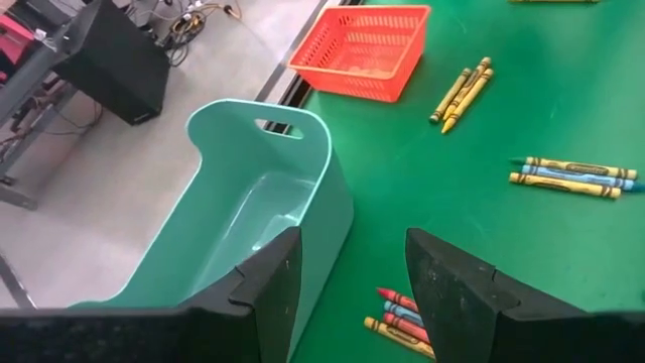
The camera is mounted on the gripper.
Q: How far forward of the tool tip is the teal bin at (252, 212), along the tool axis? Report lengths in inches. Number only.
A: 10.5
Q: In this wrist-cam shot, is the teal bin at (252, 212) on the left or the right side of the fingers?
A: left
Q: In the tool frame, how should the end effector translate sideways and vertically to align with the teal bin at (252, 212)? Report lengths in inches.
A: 3.9 left, 4.4 down
